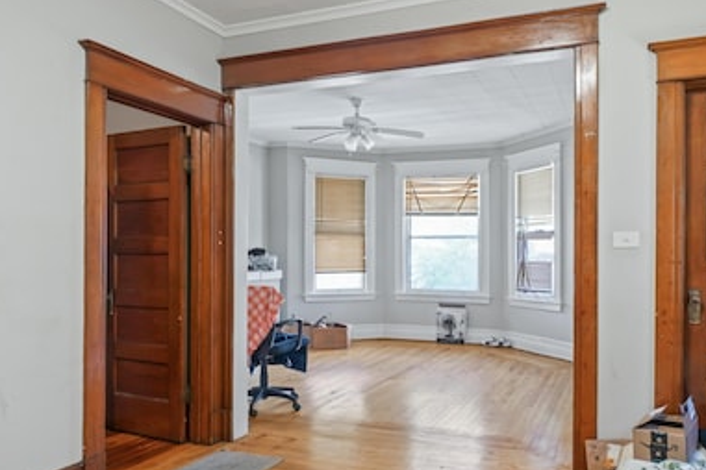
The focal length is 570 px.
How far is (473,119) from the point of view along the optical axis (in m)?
6.19

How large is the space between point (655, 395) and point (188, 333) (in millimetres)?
2905

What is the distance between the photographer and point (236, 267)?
398 centimetres

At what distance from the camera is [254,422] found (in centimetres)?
430

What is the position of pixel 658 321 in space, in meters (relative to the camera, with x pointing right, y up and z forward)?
(1.57, -0.44, 2.74)

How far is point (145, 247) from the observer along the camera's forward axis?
4.11 m

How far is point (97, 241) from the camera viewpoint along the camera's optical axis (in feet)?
10.3

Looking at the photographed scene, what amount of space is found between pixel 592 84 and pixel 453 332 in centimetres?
506

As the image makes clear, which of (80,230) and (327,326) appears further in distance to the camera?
(327,326)

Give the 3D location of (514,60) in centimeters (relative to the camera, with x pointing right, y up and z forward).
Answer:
(93, 100, 322)

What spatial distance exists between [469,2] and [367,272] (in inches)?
203

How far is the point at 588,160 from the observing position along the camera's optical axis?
9.59ft

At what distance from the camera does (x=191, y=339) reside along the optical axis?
13.0ft

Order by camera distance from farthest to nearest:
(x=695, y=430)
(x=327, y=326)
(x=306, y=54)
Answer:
(x=327, y=326), (x=306, y=54), (x=695, y=430)

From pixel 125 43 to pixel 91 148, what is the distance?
0.65m

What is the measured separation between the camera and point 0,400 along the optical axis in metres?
2.69

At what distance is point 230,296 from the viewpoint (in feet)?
12.9

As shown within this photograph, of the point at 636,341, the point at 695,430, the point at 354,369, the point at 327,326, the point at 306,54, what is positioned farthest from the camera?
the point at 327,326

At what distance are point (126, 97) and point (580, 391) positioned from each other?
296 cm

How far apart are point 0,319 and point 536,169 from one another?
18.9ft

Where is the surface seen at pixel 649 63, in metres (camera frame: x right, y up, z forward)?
(1.52, 0.88, 2.80)

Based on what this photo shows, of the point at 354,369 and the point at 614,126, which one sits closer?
the point at 614,126
